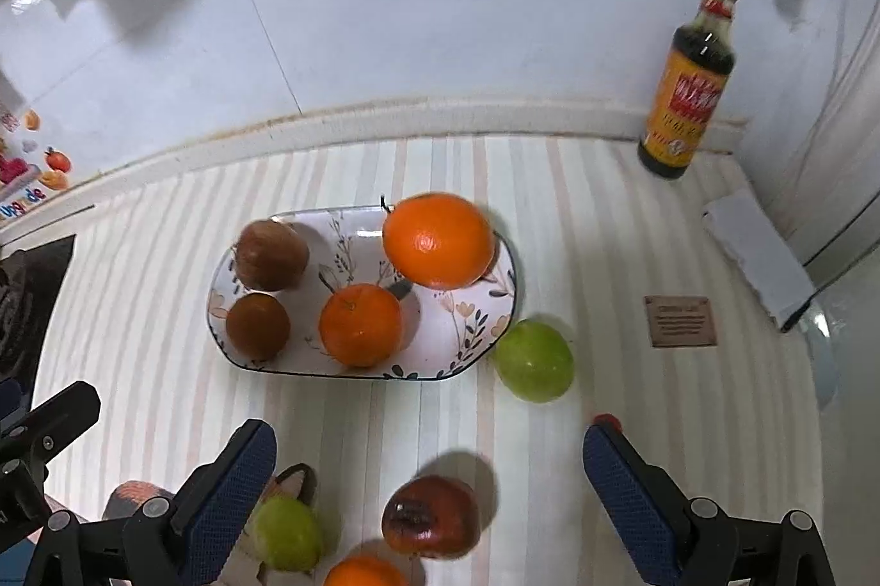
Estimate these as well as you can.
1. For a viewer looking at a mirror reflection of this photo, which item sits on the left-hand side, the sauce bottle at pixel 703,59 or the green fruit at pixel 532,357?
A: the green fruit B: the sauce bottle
B: the sauce bottle
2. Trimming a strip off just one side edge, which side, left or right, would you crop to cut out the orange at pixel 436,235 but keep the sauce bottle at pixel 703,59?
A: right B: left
B: left
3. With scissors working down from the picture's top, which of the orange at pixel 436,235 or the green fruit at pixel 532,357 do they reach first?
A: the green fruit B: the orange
B: the orange
